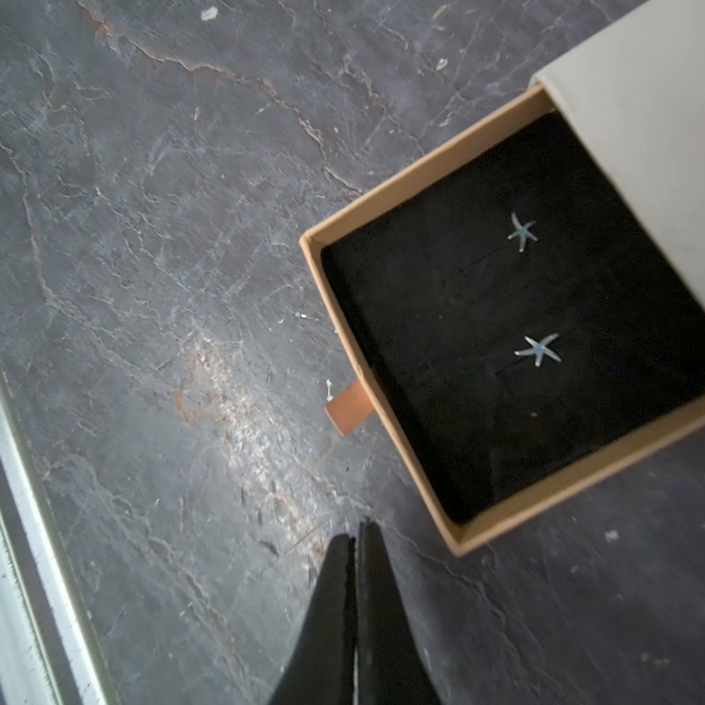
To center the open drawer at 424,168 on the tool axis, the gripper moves 2.1 cm right and 7.8 cm up.
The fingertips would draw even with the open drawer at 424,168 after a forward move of 6.5 cm.
